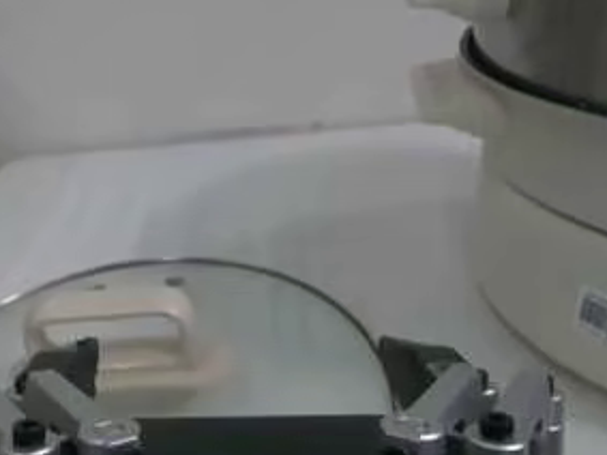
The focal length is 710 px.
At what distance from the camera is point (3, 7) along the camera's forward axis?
637mm

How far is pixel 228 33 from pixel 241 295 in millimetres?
311

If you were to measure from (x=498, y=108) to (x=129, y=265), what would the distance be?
0.274 metres

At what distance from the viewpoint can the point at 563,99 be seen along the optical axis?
315 millimetres

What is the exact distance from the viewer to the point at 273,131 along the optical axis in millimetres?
710

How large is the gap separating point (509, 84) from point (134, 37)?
1.403 feet

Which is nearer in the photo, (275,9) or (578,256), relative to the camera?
(578,256)

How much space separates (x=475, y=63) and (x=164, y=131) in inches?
15.96

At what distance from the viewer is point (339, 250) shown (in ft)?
1.665

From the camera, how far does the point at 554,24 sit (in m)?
0.309

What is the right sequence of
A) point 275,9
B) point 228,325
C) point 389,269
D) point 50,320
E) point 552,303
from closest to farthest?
1. point 50,320
2. point 552,303
3. point 228,325
4. point 389,269
5. point 275,9

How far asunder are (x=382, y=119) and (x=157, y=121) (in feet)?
0.739

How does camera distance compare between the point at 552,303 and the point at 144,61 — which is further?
the point at 144,61

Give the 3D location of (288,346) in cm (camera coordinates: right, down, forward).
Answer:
(-1.0, 6.7, 41.0)

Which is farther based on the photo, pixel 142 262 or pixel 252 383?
pixel 142 262

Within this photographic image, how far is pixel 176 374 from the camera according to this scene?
35.0 cm

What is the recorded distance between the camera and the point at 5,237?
553mm

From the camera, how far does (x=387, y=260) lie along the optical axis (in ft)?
1.618

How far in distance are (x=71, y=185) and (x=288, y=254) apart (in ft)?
0.799

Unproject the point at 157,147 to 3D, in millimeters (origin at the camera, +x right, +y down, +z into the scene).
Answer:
(-150, -82, 703)

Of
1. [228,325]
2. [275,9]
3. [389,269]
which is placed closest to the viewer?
[228,325]

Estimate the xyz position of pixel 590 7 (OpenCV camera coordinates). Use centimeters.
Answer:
(11.2, -8.7, 29.0)

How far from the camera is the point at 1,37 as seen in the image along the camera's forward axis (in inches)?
25.60
